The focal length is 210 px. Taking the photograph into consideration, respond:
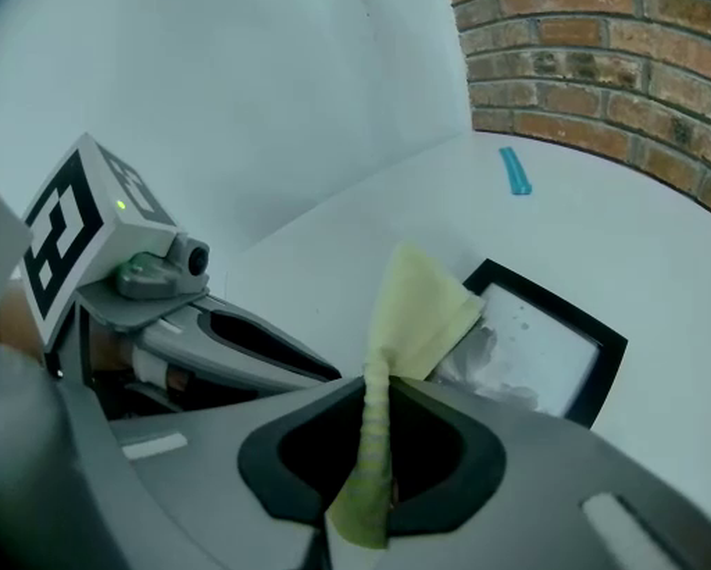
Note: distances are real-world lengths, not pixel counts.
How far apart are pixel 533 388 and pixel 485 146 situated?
41.5cm

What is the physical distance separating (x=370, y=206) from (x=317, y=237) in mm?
85

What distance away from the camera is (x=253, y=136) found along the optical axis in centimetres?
27.6

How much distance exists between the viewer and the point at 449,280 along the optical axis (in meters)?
0.13

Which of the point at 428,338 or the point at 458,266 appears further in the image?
the point at 458,266

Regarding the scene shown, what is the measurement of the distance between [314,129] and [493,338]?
0.38m

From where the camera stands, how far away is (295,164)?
12.78 inches

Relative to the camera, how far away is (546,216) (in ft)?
0.50

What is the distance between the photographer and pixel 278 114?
27.0 cm

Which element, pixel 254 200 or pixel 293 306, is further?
pixel 254 200

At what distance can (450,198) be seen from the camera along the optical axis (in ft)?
0.75

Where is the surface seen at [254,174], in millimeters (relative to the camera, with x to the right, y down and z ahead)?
(-171, -181, 310)

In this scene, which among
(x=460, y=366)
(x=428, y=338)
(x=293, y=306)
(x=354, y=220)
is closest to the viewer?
(x=460, y=366)

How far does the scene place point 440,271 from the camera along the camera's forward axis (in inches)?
5.16

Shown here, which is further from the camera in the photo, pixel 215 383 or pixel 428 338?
pixel 428 338

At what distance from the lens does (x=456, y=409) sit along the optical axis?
0.215 feet

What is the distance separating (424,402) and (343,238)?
0.687ft

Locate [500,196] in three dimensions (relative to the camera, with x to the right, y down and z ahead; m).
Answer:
(0.167, -0.103, 0.197)

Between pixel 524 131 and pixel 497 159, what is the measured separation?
0.485 feet

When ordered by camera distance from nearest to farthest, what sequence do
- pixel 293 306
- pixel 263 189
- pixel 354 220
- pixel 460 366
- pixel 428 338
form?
pixel 460 366
pixel 428 338
pixel 293 306
pixel 354 220
pixel 263 189

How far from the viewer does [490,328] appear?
0.365 ft

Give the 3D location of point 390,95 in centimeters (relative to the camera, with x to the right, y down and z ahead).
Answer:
(5.7, -35.3, 30.1)

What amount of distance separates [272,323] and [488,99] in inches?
22.28
